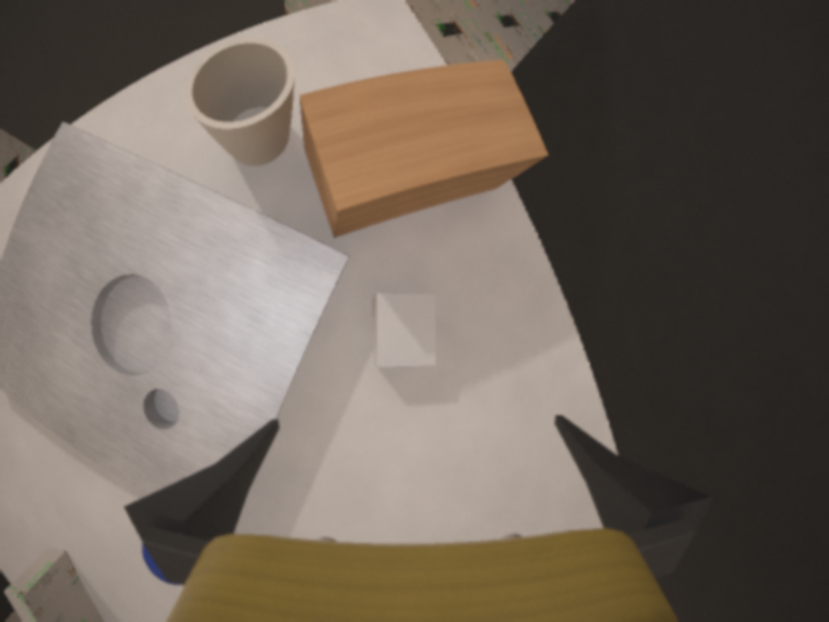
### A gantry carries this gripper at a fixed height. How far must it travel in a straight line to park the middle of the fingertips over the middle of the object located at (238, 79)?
165 mm.

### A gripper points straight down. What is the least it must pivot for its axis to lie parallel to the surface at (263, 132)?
5°.

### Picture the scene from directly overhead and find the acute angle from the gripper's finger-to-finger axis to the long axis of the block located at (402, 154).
19°.

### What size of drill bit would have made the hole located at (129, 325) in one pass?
54 mm.

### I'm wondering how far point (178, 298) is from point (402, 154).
132 mm.

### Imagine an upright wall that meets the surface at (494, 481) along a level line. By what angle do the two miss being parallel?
90°.

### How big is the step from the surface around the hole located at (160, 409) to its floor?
16 mm.

